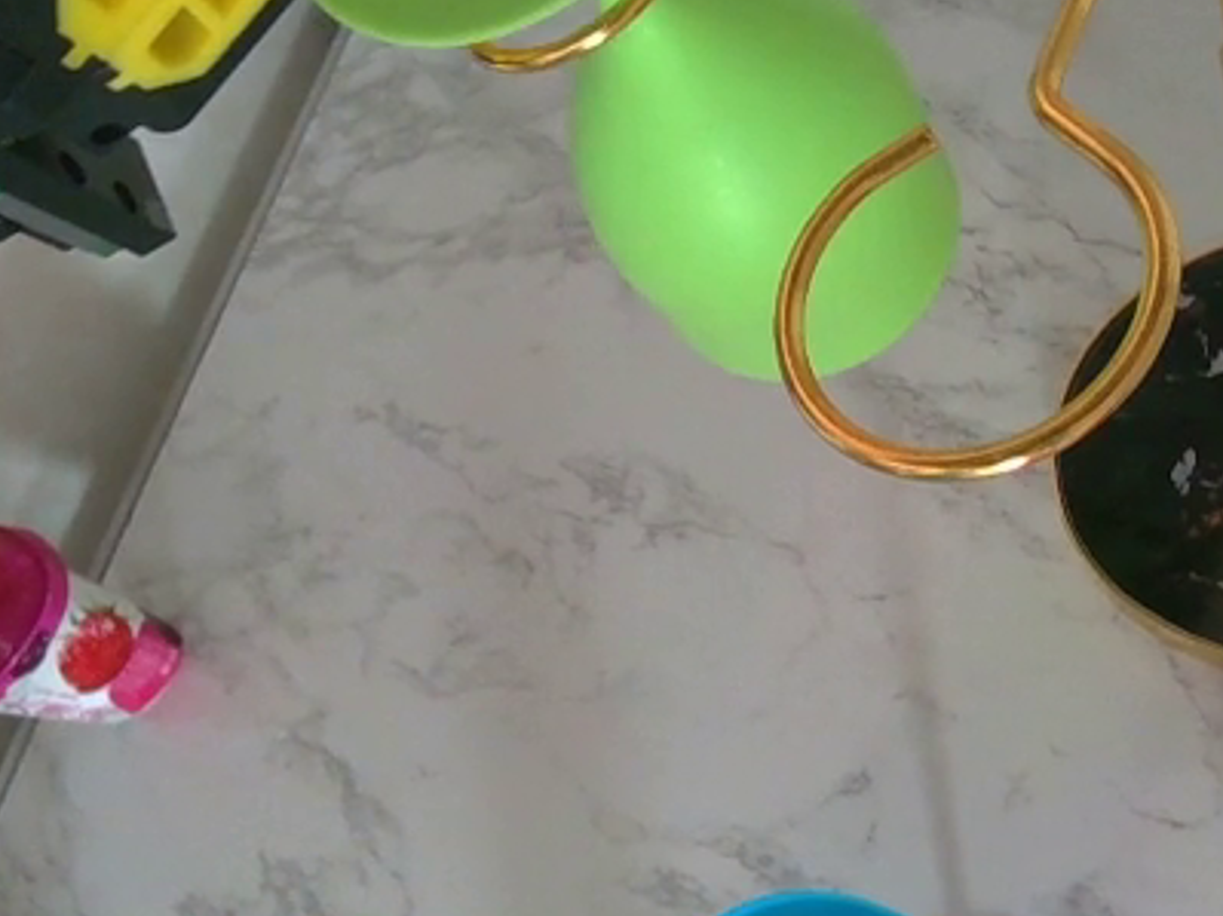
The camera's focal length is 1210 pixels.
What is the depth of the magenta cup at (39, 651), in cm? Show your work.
Physical size ≈ 8.8 cm
Endpoints: (37, 536), (41, 714)
Apparent size = sqrt((41 - 37)^2 + (714 - 536)^2) = 178 px
Depth = focal length * physical size / apparent size = 1210 * 8.8 / 178 = 59.8 cm
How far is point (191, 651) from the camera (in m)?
0.638
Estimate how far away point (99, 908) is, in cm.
60.7
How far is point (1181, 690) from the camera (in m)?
0.401
